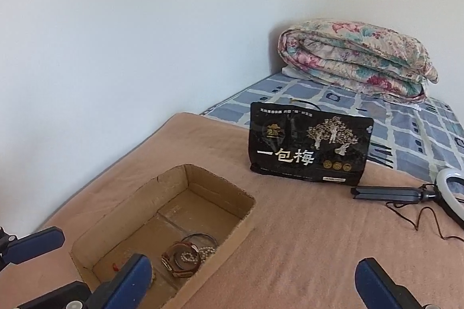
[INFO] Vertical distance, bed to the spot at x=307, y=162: 41mm.
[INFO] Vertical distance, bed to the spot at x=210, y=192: 21mm.
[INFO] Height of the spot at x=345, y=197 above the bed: 0mm.
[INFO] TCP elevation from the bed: 210mm.
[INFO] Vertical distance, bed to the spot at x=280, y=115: 126mm.
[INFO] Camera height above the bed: 323mm.
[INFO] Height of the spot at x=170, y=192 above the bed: 21mm.
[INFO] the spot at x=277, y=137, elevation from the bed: 82mm.
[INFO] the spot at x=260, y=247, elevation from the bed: 0mm.
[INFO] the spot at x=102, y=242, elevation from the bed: 28mm.
